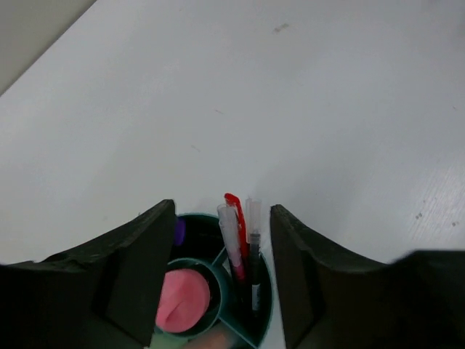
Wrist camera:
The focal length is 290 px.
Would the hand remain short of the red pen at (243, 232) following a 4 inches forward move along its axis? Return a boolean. false
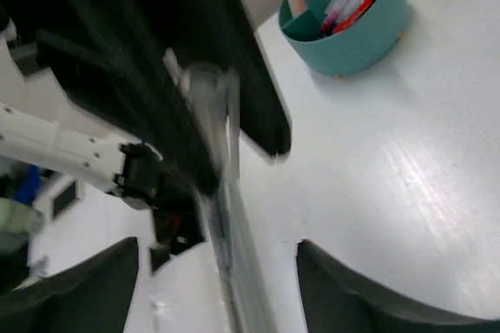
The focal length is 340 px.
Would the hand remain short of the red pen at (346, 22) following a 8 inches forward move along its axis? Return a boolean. true
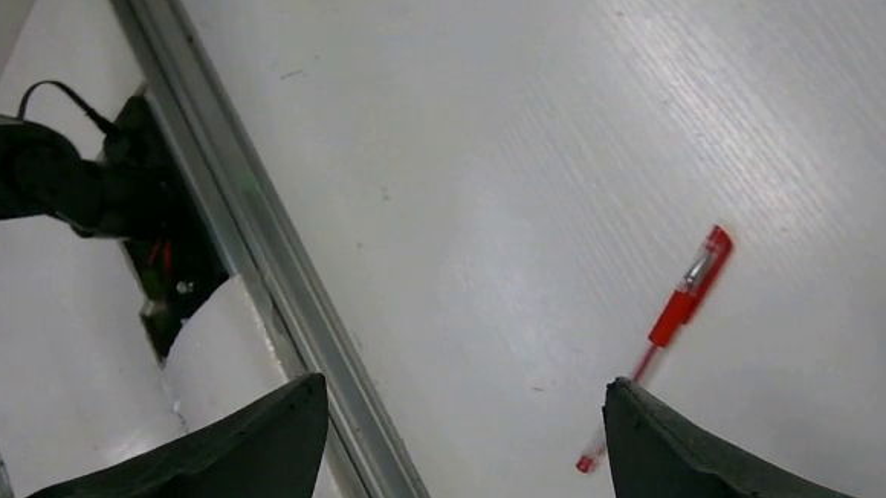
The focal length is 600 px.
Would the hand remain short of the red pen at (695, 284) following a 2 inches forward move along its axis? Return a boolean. true
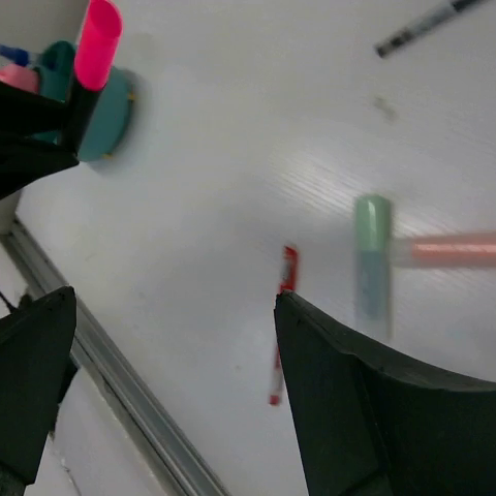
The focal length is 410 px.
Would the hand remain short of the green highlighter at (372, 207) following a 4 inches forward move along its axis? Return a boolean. true
